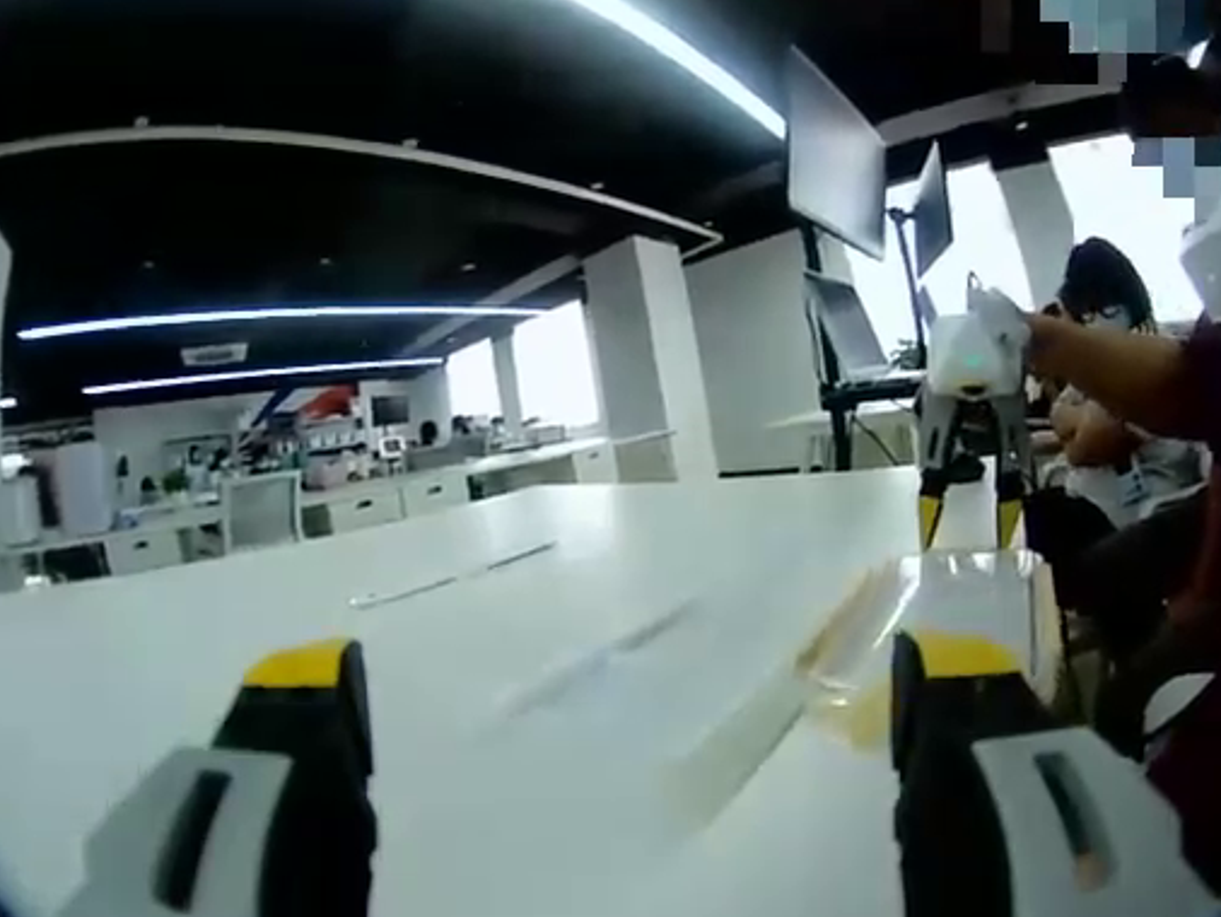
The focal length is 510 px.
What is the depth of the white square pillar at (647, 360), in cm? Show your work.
Actual span ≈ 103.1 cm
Edges: (598, 369), (698, 352)
Span in the image = sqrt((698 - 598)^2 + (369 - 352)^2) = 101 px
Depth = focal length * actual span / span in the image = 510 * 103.1 / 101 = 520.6 cm
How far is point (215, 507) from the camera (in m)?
1.703
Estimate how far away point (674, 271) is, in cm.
517.0
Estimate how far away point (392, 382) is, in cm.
640.5
